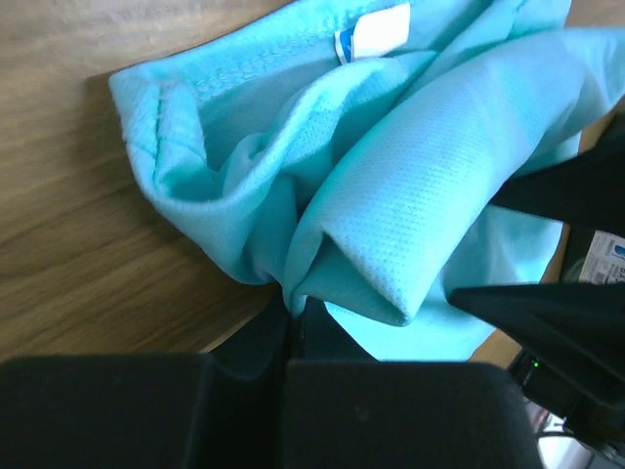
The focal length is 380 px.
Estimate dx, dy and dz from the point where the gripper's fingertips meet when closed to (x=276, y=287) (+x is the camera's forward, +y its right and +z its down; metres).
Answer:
(0.001, -0.009, 0.000)

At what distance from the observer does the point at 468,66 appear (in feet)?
0.434

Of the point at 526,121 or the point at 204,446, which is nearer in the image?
the point at 204,446

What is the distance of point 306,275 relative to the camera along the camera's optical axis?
11.4cm

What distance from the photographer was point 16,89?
0.079 meters

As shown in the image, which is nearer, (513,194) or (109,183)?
(109,183)

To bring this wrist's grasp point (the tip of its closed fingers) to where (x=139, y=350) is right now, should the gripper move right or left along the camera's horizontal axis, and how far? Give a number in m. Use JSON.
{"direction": "left", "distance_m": 0.049}

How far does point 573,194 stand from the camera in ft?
0.651

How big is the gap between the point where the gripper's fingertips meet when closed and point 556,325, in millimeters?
107

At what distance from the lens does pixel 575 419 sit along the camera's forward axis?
0.463 m

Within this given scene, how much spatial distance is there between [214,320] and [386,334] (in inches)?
2.91

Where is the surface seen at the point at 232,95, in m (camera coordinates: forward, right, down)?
(0.110, -0.024, -0.041)

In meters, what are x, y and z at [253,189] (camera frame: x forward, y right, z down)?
(0.100, -0.016, -0.013)

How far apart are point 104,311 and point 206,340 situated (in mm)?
39

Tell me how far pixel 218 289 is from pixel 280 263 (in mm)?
29

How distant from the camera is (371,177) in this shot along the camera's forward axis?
0.351ft

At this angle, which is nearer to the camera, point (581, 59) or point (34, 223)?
point (34, 223)

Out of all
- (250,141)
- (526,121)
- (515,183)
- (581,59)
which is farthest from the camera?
(515,183)

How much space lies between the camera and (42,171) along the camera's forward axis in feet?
0.284

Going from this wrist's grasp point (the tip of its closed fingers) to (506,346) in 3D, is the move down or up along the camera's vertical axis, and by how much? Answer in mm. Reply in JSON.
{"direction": "down", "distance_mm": 105}

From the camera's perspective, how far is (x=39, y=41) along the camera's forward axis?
7.9 centimetres

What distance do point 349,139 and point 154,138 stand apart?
6.5 cm

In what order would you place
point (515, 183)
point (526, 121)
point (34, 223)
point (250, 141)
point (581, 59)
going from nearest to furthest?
point (34, 223)
point (250, 141)
point (526, 121)
point (581, 59)
point (515, 183)

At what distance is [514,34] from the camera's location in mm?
166

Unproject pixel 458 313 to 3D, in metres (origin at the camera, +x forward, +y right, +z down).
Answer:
(0.194, 0.073, 0.038)

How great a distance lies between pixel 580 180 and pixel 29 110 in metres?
0.224

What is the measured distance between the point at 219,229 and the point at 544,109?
13.1 cm
